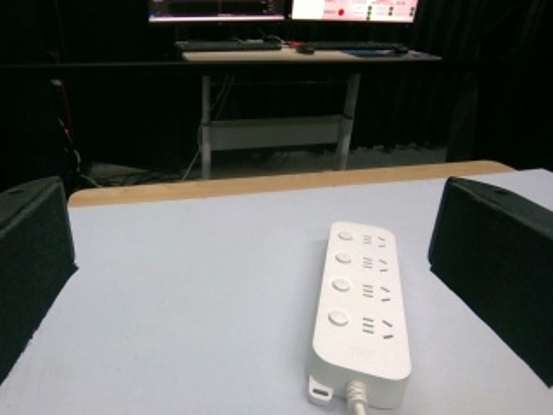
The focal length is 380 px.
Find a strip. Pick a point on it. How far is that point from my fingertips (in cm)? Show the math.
Where the fingertips would meet: at (258, 214), depth ~ 11.2 cm
Strip: at (362, 313), depth ~ 30.5 cm
Forward = object depth - fingertip depth = 30.5 - 11.2 = 19.3 cm
Right of the fingertips ~ 10.2 cm
Down from the fingertips ~ 8.4 cm
Straight-line distance = sqrt(forward**2 + right**2 + down**2) = sqrt(19.3**2 + 10.2**2 + 8.4**2) = 23.4 cm
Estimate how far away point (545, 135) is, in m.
1.194
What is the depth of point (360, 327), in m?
0.291
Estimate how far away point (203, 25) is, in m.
1.721
